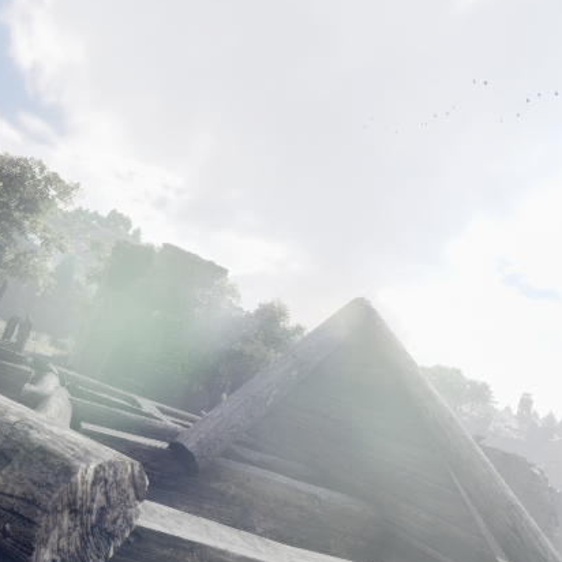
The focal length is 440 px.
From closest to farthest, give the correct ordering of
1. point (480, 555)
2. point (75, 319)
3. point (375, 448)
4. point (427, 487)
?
point (480, 555)
point (427, 487)
point (375, 448)
point (75, 319)

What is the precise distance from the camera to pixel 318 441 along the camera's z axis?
25.5ft

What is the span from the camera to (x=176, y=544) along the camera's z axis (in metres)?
2.21

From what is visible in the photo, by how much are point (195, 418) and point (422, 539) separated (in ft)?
22.7

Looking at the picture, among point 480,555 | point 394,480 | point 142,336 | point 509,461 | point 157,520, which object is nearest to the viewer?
point 157,520

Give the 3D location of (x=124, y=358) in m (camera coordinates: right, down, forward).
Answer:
(-10.42, 5.34, 29.07)

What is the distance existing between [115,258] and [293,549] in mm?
27342

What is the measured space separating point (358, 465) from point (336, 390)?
1.64 metres

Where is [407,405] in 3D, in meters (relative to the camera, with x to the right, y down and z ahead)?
(1.87, 1.88, 6.31)

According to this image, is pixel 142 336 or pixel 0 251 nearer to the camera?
pixel 0 251

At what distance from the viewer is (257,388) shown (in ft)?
17.9

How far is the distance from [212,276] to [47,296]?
117 ft

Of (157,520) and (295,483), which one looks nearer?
(157,520)

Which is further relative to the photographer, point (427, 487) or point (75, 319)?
point (75, 319)

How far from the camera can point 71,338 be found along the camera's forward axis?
5425 centimetres

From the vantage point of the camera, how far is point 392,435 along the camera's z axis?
628 cm

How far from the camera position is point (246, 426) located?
16.8 feet

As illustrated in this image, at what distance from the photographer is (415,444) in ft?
19.2

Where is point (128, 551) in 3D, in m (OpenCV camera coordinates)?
(-0.76, 1.37, 2.12)

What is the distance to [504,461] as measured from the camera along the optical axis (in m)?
28.3

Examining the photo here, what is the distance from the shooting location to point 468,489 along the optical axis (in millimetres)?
4768

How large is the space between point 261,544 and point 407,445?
12.7 feet

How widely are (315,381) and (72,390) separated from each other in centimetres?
457
